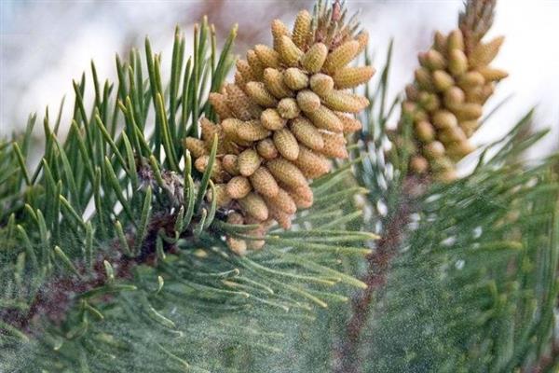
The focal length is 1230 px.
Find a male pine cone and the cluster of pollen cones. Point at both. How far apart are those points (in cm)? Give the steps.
Male pine cone: pixel (449, 102), depth ≈ 33.8 cm
Cluster of pollen cones: pixel (283, 122), depth ≈ 31.2 cm
Difference across the image ≈ 4.6 cm
Depth difference = 33.8 − 31.2 = 2.6 cm
Straight-line distance = √(difference across the image² + depth difference²) = √(4.6² + 2.6²) = 5.3 cm
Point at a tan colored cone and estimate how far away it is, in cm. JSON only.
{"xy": [346, 102], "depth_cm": 30.9}
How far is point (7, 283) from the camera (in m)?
0.331
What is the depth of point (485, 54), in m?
0.337
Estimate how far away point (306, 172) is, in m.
0.316
